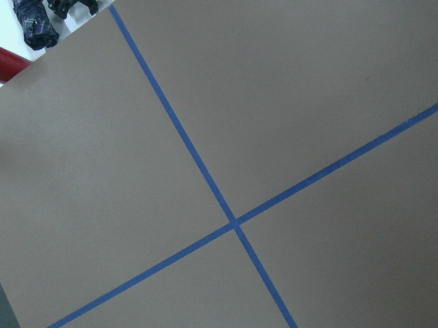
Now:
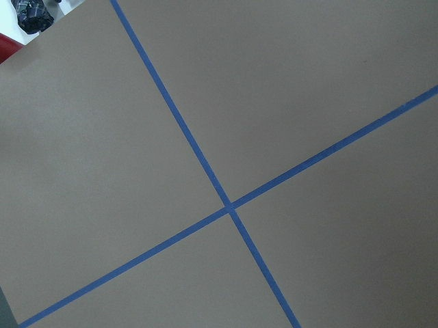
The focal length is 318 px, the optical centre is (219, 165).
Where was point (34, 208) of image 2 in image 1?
[42, 224]
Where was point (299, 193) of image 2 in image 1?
[303, 209]
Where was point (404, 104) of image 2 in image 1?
[406, 121]
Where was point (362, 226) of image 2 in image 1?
[366, 242]
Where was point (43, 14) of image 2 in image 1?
[49, 30]
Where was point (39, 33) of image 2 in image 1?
[45, 49]
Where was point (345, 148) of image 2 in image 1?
[349, 164]
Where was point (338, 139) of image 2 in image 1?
[341, 155]
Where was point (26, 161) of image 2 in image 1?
[33, 177]
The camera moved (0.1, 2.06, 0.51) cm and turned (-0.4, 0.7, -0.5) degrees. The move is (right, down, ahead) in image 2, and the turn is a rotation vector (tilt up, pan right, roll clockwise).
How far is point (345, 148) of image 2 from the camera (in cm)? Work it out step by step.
In image 1: (349, 164)
Lens distortion: small
Corrected for the turn = (349, 164) rotated by (0.4, -0.7, 0.5) degrees = (345, 163)
Shift in y = 163 - 148 = 15 px
Pixels from centre = 163 - 165 = -2 px
Depth = (focal length · move down - pixels from centre · move ahead) / shift = (318 · 2.06 - (-2) · 0.51) / 15 = (655.08 - (-1.02)) / 15 = 656.1 / 15 = 43.7 cm
